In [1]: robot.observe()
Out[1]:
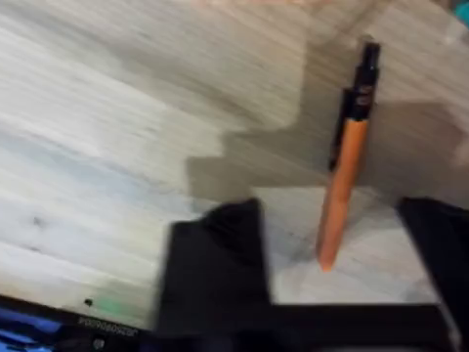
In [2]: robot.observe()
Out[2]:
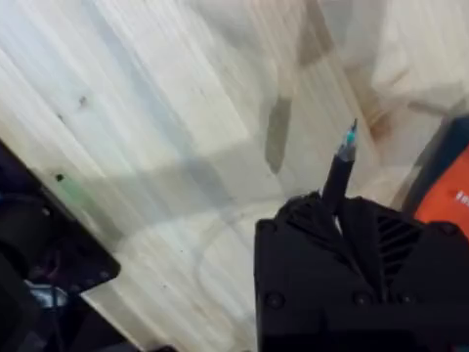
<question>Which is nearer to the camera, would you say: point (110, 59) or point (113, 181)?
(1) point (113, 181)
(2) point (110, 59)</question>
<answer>(2) point (110, 59)</answer>
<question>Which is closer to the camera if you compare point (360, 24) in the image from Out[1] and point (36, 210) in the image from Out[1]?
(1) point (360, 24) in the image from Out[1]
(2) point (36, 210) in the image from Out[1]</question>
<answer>(1) point (360, 24) in the image from Out[1]</answer>
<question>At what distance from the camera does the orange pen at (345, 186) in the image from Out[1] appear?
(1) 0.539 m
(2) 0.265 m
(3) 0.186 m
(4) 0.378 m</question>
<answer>(3) 0.186 m</answer>
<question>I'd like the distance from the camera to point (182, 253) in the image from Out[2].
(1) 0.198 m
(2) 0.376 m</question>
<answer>(2) 0.376 m</answer>
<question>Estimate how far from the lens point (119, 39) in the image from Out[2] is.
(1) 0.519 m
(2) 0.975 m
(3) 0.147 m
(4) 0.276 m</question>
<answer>(4) 0.276 m</answer>
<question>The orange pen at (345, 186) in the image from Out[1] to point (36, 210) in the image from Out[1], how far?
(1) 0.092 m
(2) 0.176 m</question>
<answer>(2) 0.176 m</answer>
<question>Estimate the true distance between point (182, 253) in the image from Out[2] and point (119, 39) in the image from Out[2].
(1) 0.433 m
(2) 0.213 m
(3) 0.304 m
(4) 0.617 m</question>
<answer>(2) 0.213 m</answer>
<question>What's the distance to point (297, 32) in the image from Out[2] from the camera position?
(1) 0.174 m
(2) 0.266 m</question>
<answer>(2) 0.266 m</answer>
